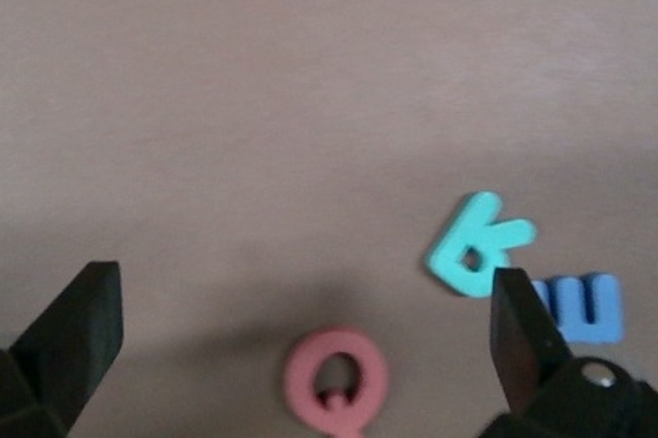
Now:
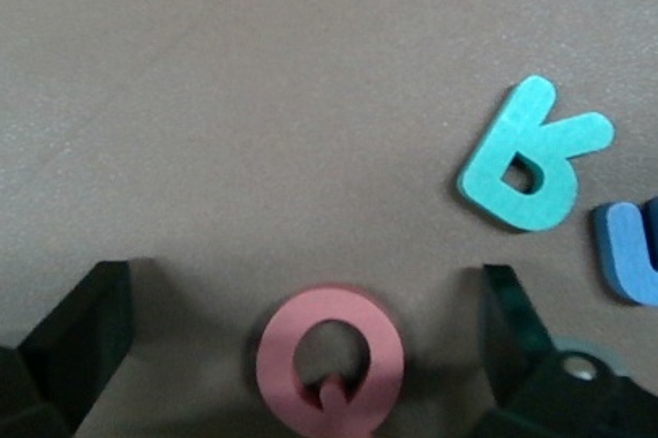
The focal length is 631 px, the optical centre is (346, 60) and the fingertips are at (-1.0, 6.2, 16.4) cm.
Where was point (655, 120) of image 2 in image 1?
[561, 227]
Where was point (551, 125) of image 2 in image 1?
[495, 226]
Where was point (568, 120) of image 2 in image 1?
[506, 223]
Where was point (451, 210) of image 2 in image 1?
[421, 279]
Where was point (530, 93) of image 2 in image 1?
[482, 203]
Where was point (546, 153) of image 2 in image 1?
[489, 244]
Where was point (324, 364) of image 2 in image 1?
[332, 382]
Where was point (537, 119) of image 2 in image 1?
[485, 221]
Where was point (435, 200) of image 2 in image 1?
[410, 272]
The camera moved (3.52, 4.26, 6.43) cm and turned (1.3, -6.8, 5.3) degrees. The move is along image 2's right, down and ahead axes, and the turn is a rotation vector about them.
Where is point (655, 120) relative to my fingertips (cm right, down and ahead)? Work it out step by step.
Same point in image 1: (561, 227)
Lens distortion: small
Corrected for the turn = (561, 227) rotated by (-1.3, 6.8, -5.3) degrees = (667, 226)
Disparity in y = 226 - 120 = 106 px
Pixels from centre = 226 - 60 = 166 px
Depth = (focal length · move down - pixels from centre · move ahead) / disparity = (631 · 4.26 - 166 · 6.43) / 106 = (2688.06 - 1067.38) / 106 = 1620.68 / 106 = 15.3 cm
Right of the camera = (x - centre x) · depth / focal length = (655 - 346) · 15.3 / 631 = 7.5 cm
Down from the camera = (y - centre y) · depth / focal length = (120 - 60) · 15.3 / 631 = 1.5 cm
Offset = (right, down, depth) - fingertips = (7.5, 1.5, 15.3) - (-1.0, 6.2, 16.4) = (8.5, -4.7, -1.1) cm
Is that point where the fingertips would close? no
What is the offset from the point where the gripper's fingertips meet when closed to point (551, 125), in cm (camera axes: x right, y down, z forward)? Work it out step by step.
Same point in image 1: (495, 226)
Lens distortion: small
Corrected for the turn = (495, 226) rotated by (-1.3, 6.8, -5.3) degrees = (594, 229)
Disparity in y = 229 - 125 = 104 px
Pixels from centre = 229 - 60 = 169 px
Depth = (focal length · move down - pixels from centre · move ahead) / disparity = (631 · 4.26 - 169 · 6.43) / 104 = (2688.06 - 1086.67) / 104 = 1601.39 / 104 = 15.4 cm
Right of the camera = (x - centre x) · depth / focal length = (551 - 346) · 15.4 / 631 = 5.0 cm
Down from the camera = (y - centre y) · depth / focal length = (125 - 60) · 15.4 / 631 = 1.6 cm
Offset = (right, down, depth) - fingertips = (5.0, 1.6, 15.4) - (-1.0, 6.2, 16.4) = (6.0, -4.6, -1.0) cm
Is that point where the fingertips would close? no
